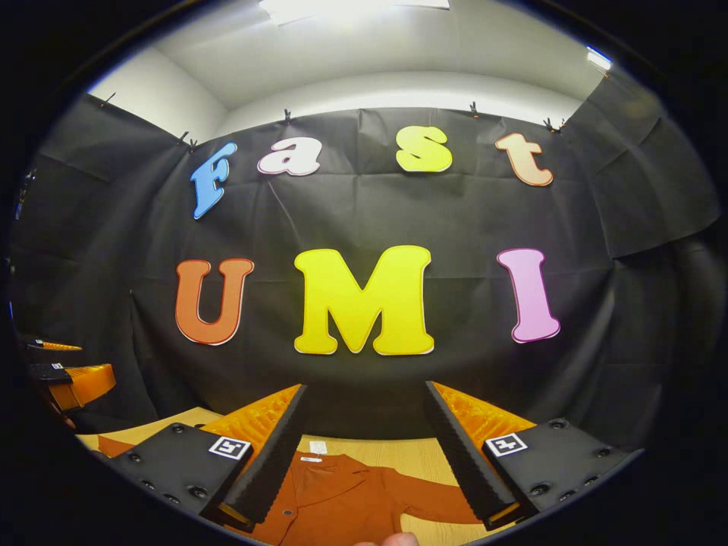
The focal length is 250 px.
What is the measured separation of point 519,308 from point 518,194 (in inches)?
16.89

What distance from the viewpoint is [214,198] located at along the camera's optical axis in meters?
0.73

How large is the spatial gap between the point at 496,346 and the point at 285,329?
55.1cm

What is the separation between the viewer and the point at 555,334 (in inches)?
20.07

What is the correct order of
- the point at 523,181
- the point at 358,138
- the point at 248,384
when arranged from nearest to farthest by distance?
the point at 248,384, the point at 523,181, the point at 358,138

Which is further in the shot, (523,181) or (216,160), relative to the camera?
(216,160)

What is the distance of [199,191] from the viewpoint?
2.456 ft

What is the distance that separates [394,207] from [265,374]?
0.66 meters

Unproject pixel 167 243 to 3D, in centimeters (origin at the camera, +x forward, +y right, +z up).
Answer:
(70.4, -75.3, 13.7)

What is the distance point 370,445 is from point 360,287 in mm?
525

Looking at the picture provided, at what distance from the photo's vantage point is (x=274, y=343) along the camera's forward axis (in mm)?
597

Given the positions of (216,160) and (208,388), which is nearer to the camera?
(208,388)

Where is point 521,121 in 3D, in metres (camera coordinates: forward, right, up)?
(0.717, 0.710, 0.790)

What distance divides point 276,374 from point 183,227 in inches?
27.38

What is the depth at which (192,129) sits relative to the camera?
3.023 ft

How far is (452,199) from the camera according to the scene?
0.68 meters

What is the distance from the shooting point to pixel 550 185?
2.080ft

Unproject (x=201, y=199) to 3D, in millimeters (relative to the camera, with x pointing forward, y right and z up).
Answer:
(734, -617, 319)

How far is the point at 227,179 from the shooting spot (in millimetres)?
759

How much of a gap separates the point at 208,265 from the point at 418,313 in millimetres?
657

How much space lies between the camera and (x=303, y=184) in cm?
72.1

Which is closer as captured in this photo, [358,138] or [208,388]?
[208,388]

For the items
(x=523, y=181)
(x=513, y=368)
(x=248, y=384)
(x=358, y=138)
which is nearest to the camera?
(x=513, y=368)
